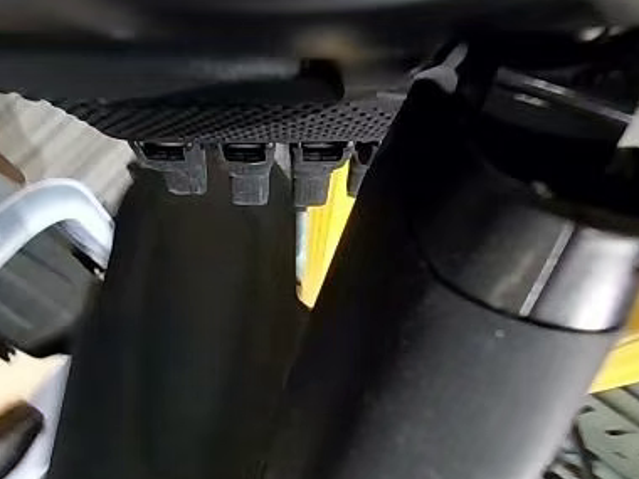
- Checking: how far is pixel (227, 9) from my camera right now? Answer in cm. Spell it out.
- Five centimetres
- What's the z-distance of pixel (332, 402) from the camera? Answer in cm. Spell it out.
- Seven centimetres
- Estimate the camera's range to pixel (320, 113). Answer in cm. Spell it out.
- Eight centimetres
